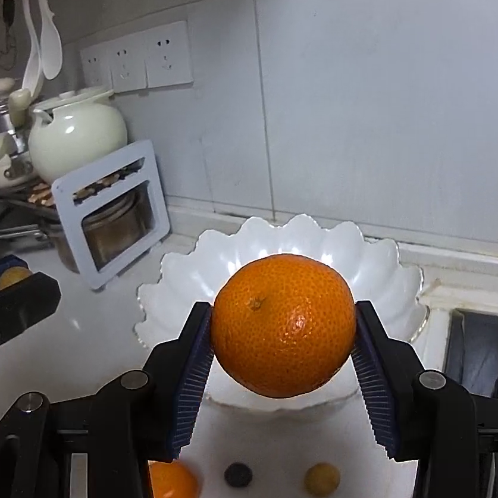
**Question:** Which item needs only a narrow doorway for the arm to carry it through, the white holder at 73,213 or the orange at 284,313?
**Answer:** The orange

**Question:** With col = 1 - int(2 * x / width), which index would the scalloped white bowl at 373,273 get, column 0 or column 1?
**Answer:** Column 0

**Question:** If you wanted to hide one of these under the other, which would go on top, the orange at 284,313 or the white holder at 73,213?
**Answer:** The white holder

